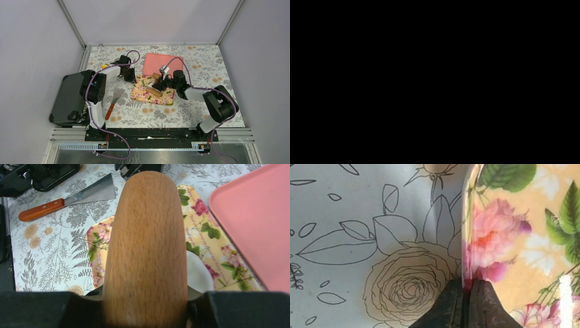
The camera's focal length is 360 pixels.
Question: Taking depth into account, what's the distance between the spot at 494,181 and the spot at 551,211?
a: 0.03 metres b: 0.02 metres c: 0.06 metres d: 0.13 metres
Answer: a

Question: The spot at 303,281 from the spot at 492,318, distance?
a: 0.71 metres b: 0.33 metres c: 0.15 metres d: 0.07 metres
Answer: d

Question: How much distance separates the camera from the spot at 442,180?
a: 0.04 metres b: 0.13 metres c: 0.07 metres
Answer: b

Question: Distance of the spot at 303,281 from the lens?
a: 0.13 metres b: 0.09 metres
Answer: a

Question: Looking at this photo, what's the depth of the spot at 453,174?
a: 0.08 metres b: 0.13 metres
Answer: b

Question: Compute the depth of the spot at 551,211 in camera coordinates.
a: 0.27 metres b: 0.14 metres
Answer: b

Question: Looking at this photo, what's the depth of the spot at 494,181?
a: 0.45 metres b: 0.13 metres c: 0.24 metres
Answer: b

